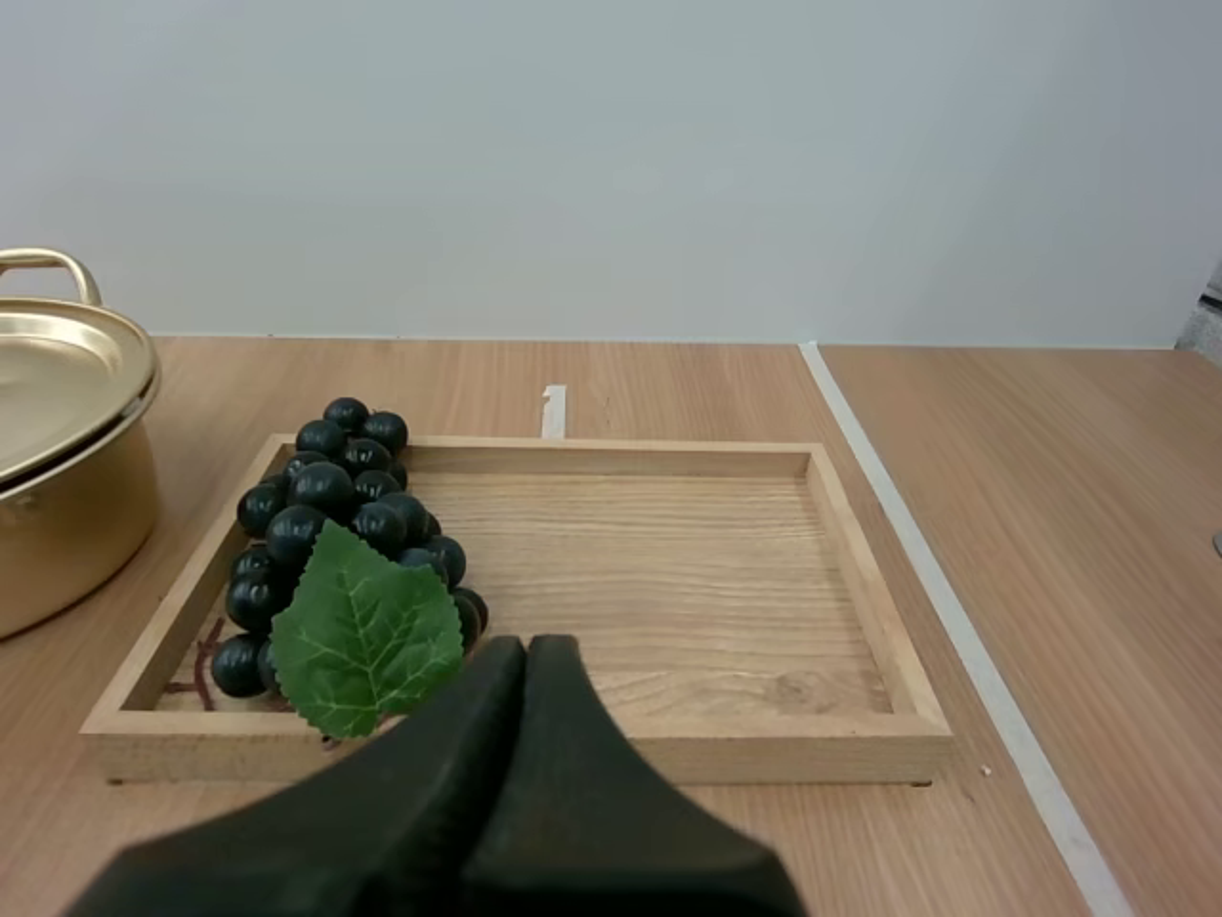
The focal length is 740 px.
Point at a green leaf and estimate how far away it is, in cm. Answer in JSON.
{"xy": [367, 639], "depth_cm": 21.8}
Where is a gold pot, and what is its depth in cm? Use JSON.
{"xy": [79, 363], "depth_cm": 30.5}
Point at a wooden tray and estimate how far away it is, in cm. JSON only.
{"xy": [711, 574], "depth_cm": 30.1}
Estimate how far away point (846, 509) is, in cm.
31.3
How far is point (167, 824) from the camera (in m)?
0.218
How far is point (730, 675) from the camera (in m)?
0.260
